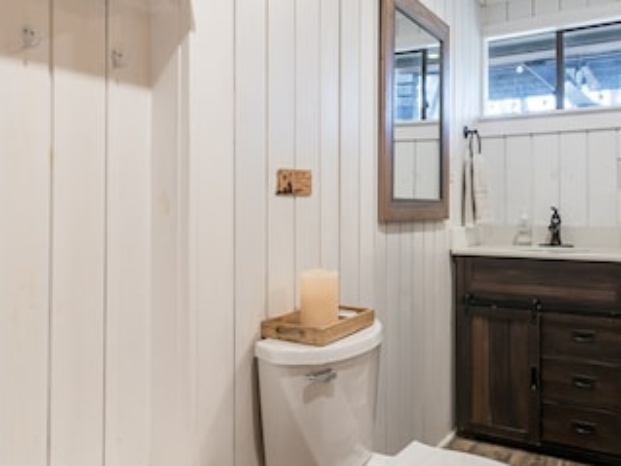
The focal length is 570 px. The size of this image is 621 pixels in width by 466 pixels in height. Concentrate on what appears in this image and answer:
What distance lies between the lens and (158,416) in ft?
4.25

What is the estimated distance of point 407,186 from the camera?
2342 millimetres

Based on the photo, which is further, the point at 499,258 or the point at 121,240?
the point at 499,258

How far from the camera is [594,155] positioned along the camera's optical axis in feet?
9.73

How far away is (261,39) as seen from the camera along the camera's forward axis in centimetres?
149

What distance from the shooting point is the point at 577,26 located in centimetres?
307

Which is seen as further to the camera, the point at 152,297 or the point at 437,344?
the point at 437,344

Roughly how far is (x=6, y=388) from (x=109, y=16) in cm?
76

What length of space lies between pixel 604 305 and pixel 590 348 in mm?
205

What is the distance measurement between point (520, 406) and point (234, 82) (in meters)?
2.15

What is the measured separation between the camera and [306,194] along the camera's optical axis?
168 centimetres

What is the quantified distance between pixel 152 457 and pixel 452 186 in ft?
6.72

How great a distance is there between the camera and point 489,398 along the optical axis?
2.82 meters

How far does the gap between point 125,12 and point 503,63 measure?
8.69ft

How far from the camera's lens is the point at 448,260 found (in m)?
2.86

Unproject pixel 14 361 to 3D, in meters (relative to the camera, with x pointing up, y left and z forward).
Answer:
(-0.23, 0.53, 1.03)

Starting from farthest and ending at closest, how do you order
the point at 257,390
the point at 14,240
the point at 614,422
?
the point at 614,422
the point at 257,390
the point at 14,240

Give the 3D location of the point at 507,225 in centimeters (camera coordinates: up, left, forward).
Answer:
(5, -112, 324)

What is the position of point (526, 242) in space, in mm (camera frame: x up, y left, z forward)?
(-49, -1201, 3155)

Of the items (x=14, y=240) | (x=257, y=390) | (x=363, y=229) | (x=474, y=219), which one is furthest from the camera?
(x=474, y=219)

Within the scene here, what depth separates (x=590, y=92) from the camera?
305cm

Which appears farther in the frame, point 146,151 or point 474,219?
point 474,219

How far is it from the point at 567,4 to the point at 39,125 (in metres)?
2.98
